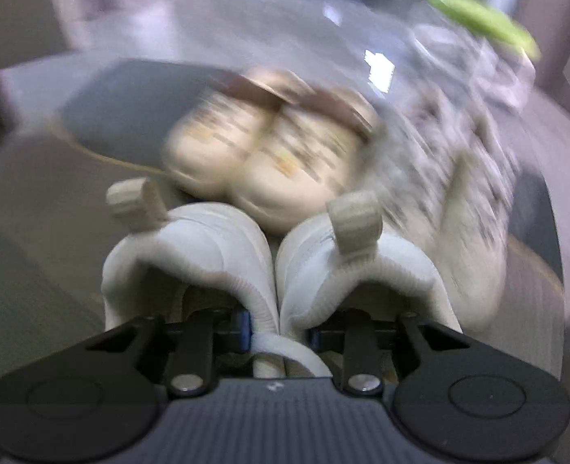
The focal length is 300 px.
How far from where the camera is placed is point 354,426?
0.05 metres

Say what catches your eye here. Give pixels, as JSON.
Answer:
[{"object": "dark mat", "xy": [116, 101]}]

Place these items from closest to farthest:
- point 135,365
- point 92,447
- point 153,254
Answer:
point 92,447, point 135,365, point 153,254

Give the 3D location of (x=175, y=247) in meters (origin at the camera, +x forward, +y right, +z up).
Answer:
(0.089, -0.033, -0.005)

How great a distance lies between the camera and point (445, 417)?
4.5 cm

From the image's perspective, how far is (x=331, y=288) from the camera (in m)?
0.09

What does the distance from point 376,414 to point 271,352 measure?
0.153 feet

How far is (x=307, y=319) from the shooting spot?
91 mm

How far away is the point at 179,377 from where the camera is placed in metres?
0.06

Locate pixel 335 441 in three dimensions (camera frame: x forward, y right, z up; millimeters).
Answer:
(44, 9, -36)

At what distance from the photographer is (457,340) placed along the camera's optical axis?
0.229ft

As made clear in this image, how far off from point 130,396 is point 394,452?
0.05 m

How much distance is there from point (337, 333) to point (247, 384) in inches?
1.43

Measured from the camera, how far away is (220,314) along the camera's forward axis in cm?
9.2

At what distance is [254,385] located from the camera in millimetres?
60

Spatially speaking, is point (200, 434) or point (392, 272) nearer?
point (200, 434)
